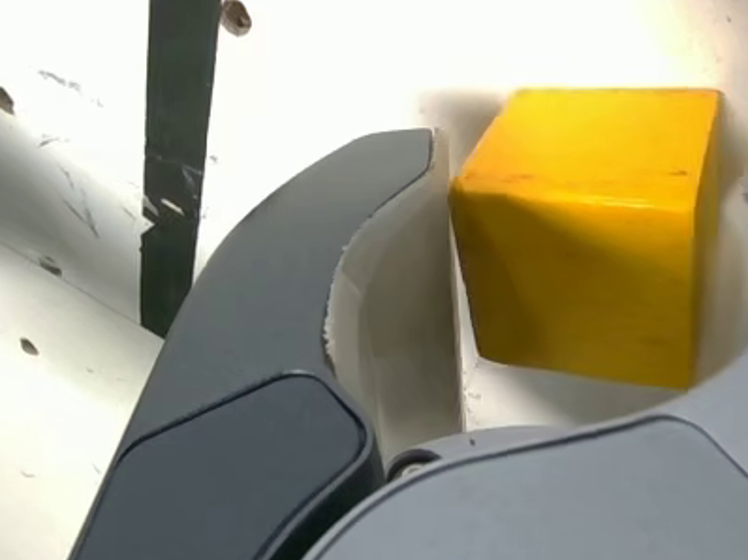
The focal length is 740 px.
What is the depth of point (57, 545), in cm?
45.2
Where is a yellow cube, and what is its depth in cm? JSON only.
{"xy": [596, 232], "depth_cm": 11.5}
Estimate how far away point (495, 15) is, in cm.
14.7
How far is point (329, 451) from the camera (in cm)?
6.7
